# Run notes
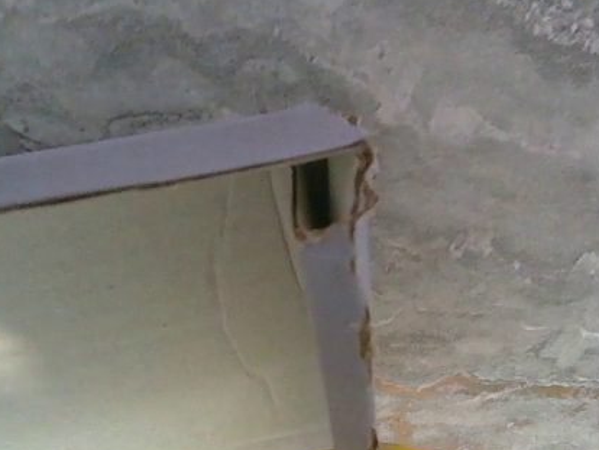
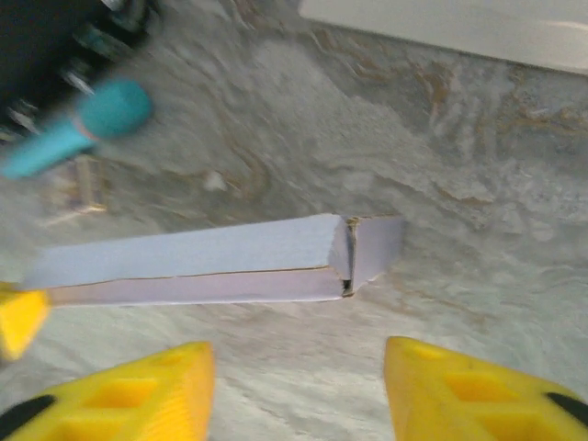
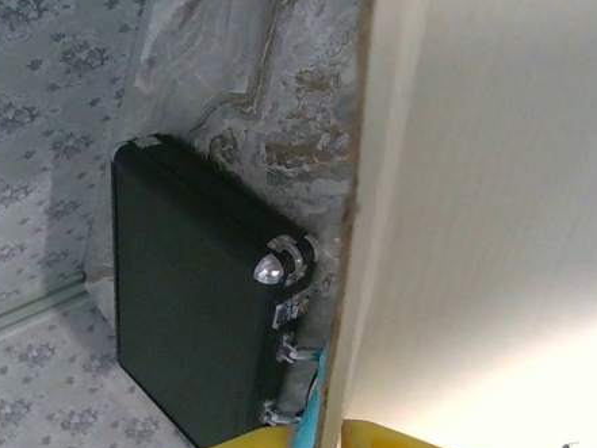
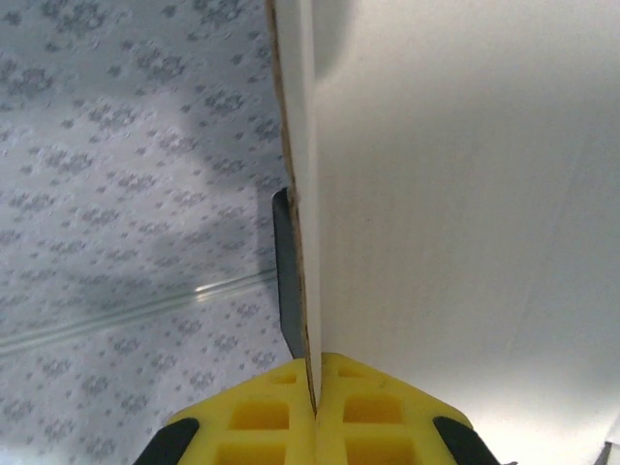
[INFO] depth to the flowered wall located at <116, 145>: 46.7 cm
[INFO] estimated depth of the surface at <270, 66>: 45.2 cm
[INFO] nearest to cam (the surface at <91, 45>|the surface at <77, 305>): the surface at <91, 45>
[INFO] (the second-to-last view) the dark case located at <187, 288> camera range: 45.1 cm
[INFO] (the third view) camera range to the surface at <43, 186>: 61.3 cm
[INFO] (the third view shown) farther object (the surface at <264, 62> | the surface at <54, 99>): the surface at <54, 99>
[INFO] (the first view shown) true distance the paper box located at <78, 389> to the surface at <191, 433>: 2.2 cm
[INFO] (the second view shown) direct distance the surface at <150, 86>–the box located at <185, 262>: 27.7 cm
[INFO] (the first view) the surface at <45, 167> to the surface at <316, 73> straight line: 4.1 cm
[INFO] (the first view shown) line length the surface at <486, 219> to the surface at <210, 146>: 4.6 cm
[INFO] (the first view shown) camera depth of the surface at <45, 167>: 8.5 cm
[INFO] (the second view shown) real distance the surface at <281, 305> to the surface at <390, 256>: 11.4 cm
